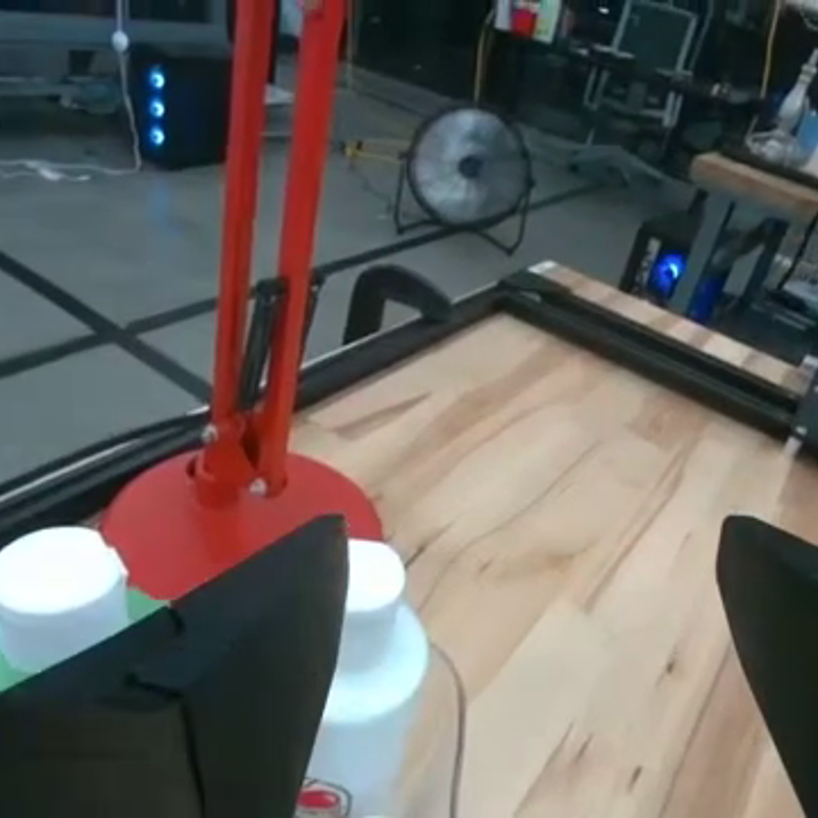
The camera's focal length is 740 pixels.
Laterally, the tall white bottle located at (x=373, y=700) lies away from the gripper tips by 3.8 centimetres left.
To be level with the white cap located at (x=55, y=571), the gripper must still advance 4.4 centimetres.
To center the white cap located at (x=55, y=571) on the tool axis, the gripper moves 10.5 centimetres left and 3.3 centimetres down.
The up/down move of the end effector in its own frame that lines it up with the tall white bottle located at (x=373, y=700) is 7.6 centimetres down.
